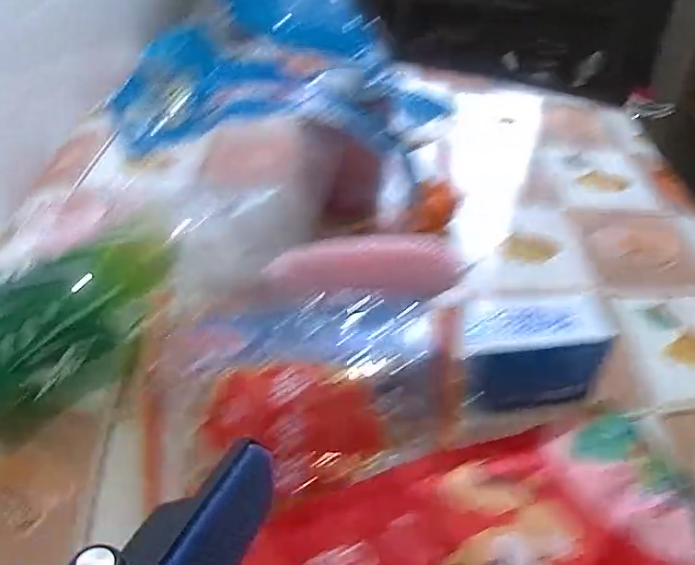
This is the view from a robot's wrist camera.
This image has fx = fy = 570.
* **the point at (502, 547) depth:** 19 cm
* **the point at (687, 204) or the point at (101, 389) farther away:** the point at (687, 204)
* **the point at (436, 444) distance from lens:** 23 cm
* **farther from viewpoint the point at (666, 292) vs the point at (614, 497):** the point at (666, 292)
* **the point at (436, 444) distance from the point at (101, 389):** 17 cm
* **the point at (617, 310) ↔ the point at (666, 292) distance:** 5 cm
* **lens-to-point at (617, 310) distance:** 33 cm
